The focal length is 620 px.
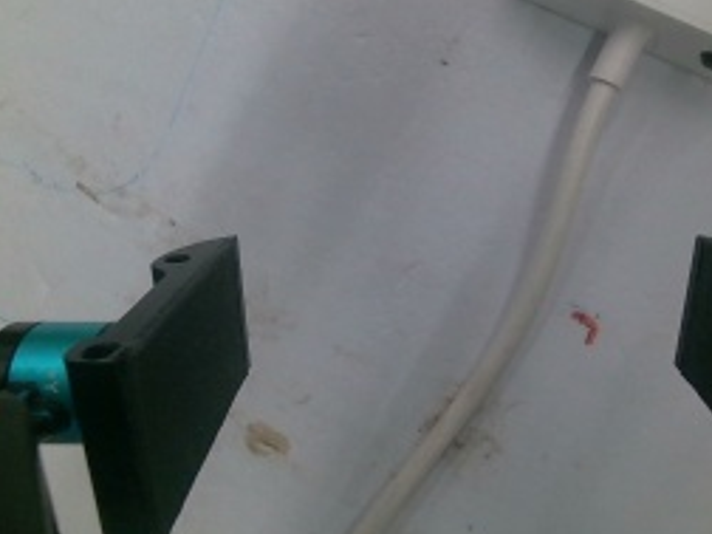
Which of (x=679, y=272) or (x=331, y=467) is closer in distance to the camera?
(x=679, y=272)

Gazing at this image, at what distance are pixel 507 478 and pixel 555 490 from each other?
0.61 inches

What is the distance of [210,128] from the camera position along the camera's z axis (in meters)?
0.208

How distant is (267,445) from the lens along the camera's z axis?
21.1 centimetres

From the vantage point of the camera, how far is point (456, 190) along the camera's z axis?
191 millimetres

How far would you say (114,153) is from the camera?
217 millimetres

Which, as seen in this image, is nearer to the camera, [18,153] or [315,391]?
[315,391]

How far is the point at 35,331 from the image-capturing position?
87 millimetres

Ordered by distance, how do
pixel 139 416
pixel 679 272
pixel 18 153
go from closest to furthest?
pixel 139 416 → pixel 679 272 → pixel 18 153

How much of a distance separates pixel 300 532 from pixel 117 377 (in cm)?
15.8

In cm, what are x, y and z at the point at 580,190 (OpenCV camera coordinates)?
(6.7, -2.3, 17.9)

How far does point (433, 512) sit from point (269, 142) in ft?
0.434

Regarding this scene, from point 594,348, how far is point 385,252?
2.83 inches

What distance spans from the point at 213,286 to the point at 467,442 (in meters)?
0.124

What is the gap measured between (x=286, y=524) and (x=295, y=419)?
0.121 feet

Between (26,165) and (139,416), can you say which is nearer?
(139,416)

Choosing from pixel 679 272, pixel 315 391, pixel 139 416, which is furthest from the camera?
pixel 315 391

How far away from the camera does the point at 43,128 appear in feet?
0.730

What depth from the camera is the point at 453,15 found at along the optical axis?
0.188 metres

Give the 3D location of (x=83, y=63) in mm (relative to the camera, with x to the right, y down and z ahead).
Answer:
(-92, -69, 218)

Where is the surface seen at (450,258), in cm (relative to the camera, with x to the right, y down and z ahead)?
(3.0, -0.3, 19.2)

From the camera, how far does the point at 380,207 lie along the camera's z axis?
0.197 m

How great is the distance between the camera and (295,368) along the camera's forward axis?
20.7cm
